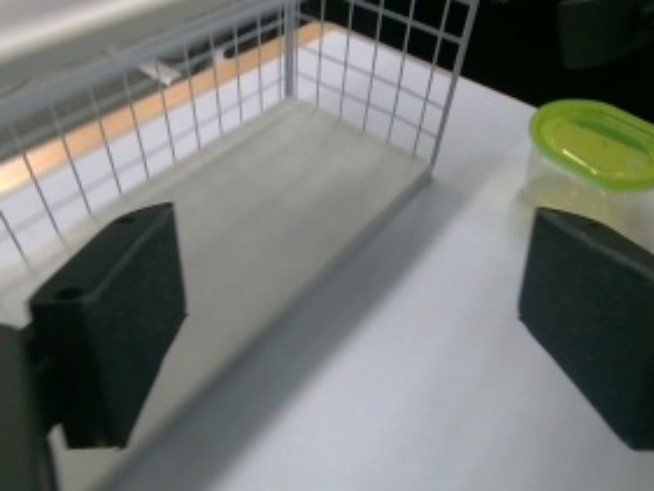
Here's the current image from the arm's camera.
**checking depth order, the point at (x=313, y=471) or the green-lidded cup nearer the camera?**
the point at (x=313, y=471)

